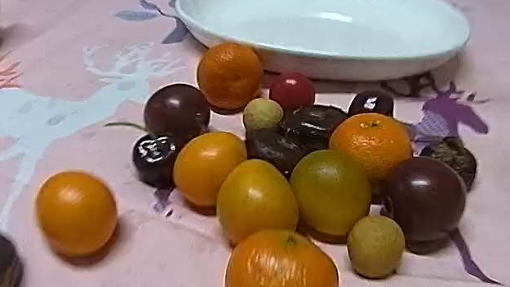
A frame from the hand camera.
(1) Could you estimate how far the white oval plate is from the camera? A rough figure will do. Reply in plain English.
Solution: The white oval plate sits about 18 inches away.
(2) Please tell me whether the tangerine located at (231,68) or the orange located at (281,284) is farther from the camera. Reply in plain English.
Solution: It would be the tangerine.
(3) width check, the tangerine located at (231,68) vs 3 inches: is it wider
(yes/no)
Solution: no
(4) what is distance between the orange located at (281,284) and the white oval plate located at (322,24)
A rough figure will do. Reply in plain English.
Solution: Approximately 13 inches.
